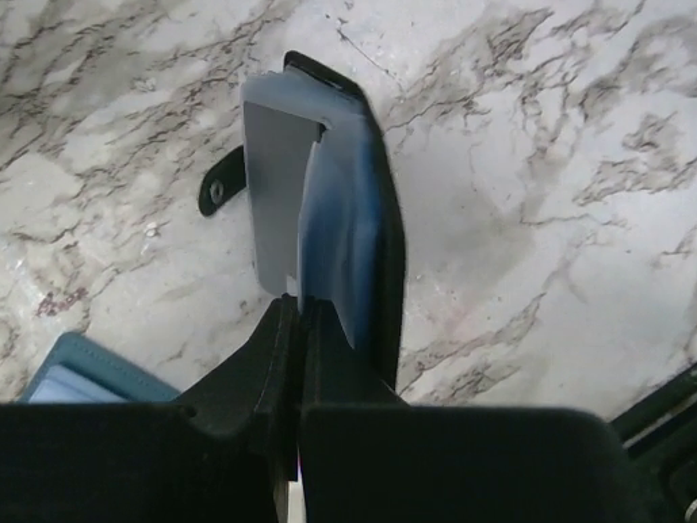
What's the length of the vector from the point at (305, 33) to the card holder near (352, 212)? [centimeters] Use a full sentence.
A straight line from the point at (305, 33) to the card holder near (352, 212) would be 16.7 centimeters long.

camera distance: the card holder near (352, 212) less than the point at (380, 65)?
Yes.

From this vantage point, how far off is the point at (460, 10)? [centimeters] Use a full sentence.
The range from the camera to the point at (460, 10) is 26.7 centimeters.

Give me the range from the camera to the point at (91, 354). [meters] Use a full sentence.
The estimated depth of the point at (91, 354) from the camera is 0.247 meters.

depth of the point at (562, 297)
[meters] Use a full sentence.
Looking through the camera, the point at (562, 297) is about 0.288 meters away.

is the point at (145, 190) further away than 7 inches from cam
Yes.

